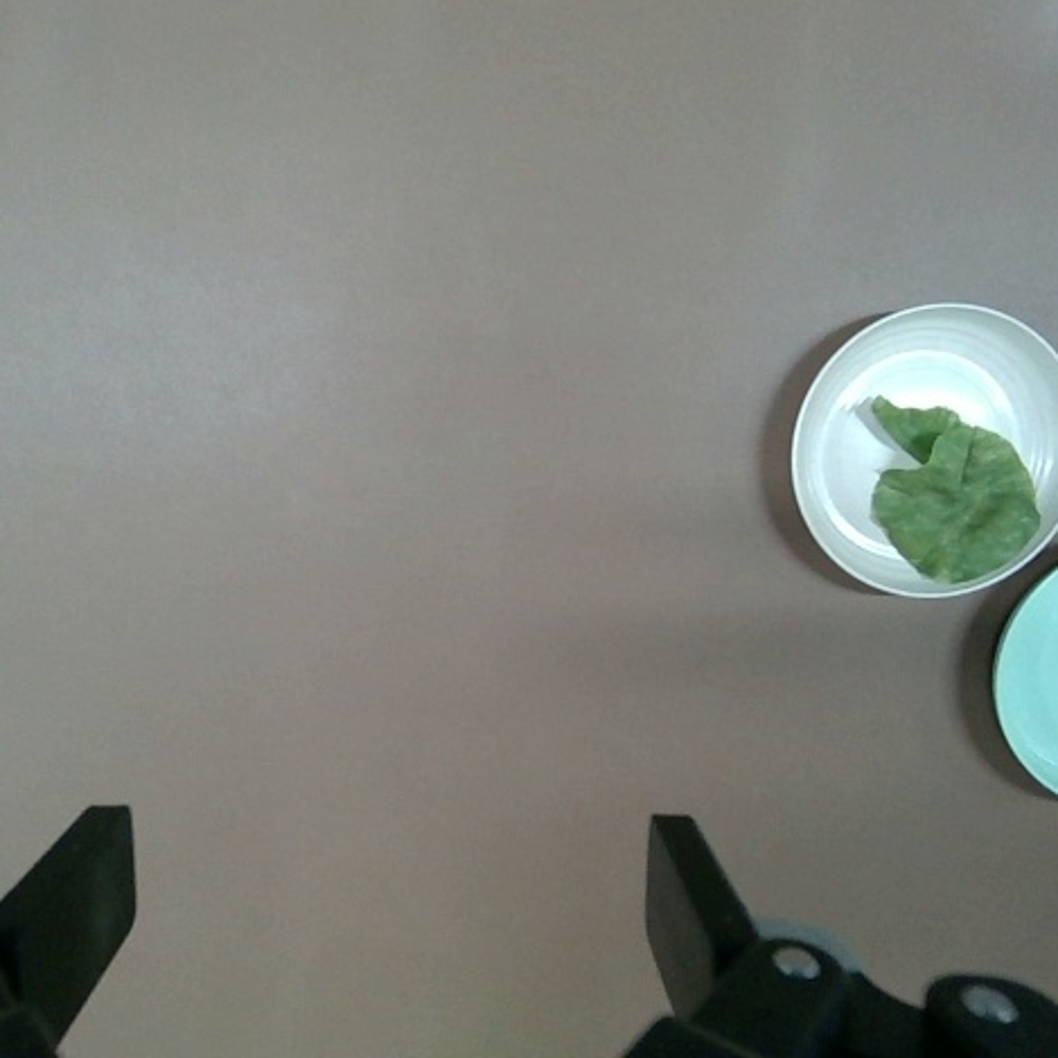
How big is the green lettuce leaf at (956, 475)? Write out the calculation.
True span: about 11.5 cm
Endpoints: (956, 416), (956, 583)
Span in the image = 583 - 416 = 167 px
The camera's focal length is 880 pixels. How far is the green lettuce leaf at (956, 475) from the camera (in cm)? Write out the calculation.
Distance from the camera = focal length * true span / span in the image = 880 * 11.5 / 167 = 60.6 cm
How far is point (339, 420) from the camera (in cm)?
61.0
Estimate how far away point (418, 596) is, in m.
0.62
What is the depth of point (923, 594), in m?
0.60
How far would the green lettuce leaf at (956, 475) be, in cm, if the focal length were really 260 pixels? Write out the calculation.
Distance from the camera = focal length * true span / span in the image = 260 * 11.5 / 167 = 17.9 cm
